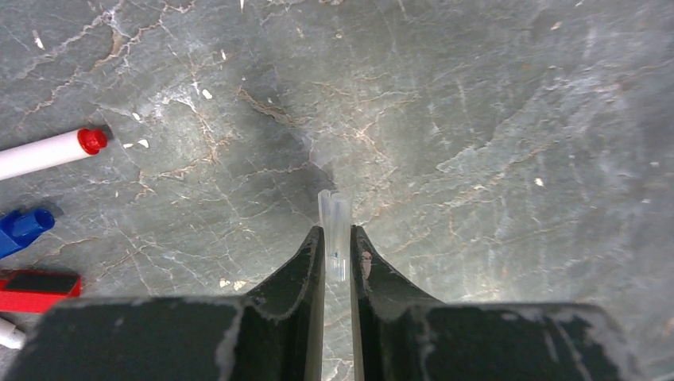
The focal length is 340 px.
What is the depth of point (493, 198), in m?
0.18
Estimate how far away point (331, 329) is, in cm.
19.4
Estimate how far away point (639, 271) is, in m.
0.23
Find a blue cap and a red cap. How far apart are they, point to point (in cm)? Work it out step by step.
Blue cap: at (24, 228), depth ≈ 12.7 cm
Red cap: at (92, 141), depth ≈ 12.1 cm
Difference in the image plane ≈ 4.3 cm
Depth difference = 12.7 - 12.1 = 0.6 cm
Distance = sqrt(difference in the image plane^2 + depth difference^2) = sqrt(4.3^2 + 0.6^2) = 4.3 cm
